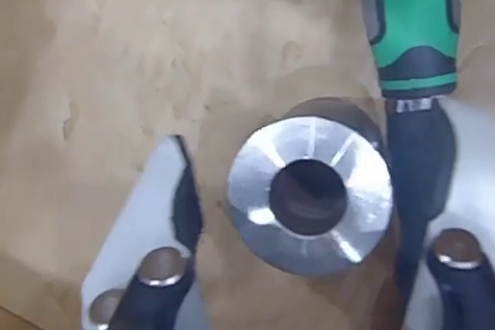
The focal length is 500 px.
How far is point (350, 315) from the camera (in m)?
0.174
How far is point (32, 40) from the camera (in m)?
0.169
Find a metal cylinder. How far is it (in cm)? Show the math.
Pixel: (309, 179)
Endpoints: (289, 111), (328, 273)
Apparent size = √((328 − 289)² + (273 − 111)²) = 167 px
True size ≈ 4.1 cm
Distance from the camera = focal length × true size ÷ apparent size = 500 × 4.1 ÷ 167 = 12.3 cm
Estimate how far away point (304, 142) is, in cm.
12.2
